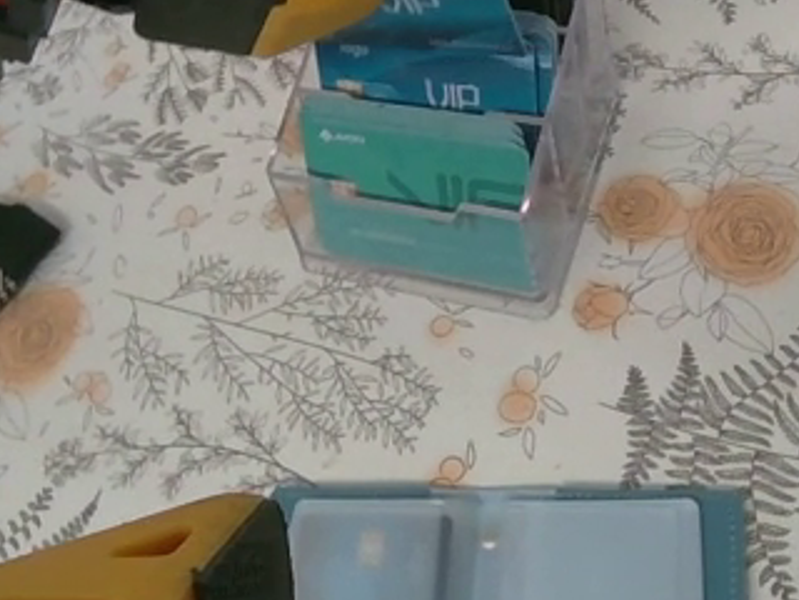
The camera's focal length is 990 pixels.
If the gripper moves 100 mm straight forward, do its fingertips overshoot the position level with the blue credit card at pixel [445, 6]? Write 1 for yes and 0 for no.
0
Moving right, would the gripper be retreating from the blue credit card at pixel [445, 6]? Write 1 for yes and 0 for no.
1
